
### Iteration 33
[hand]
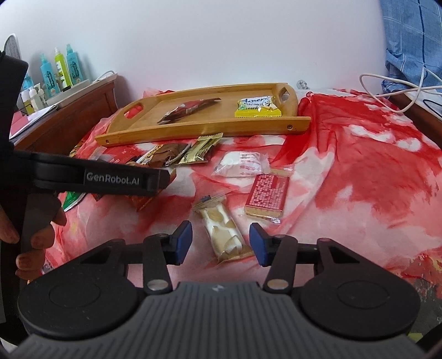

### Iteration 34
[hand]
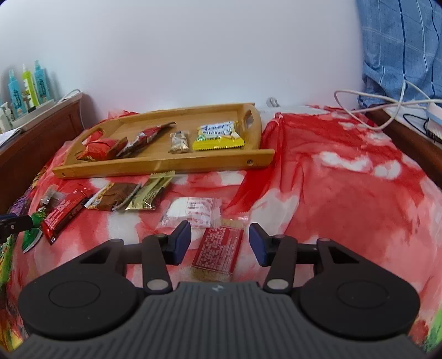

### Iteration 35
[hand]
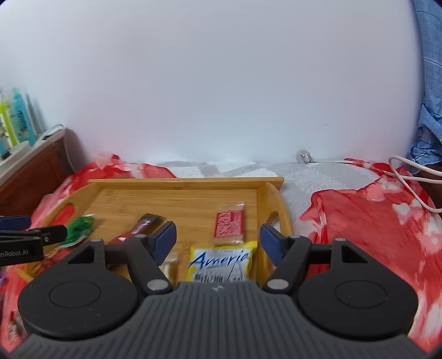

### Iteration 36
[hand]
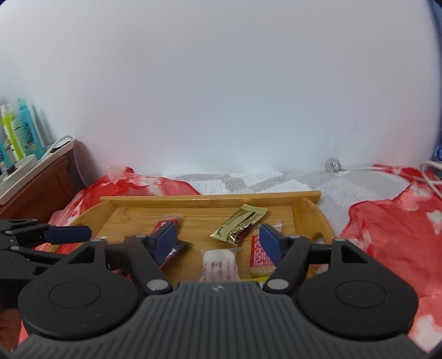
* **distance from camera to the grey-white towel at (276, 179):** 418 mm.
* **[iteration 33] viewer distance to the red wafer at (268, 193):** 200 mm.
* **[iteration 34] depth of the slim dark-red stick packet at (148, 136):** 352 mm.
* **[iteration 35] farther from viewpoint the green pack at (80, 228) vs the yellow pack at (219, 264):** The green pack.
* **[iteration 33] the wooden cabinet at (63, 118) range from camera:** 434 mm.
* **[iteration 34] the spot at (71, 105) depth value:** 525 mm.
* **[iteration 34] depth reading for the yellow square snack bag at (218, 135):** 322 mm.
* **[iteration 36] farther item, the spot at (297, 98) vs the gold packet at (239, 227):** The spot at (297, 98).
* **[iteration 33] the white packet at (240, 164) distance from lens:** 224 mm.
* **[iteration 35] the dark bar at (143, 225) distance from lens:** 266 mm.
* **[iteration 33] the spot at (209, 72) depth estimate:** 630 mm.
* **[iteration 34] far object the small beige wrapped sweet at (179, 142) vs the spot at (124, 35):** The spot at (124, 35).
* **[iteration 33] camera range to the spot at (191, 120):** 376 mm.
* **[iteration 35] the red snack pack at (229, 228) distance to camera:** 259 mm.
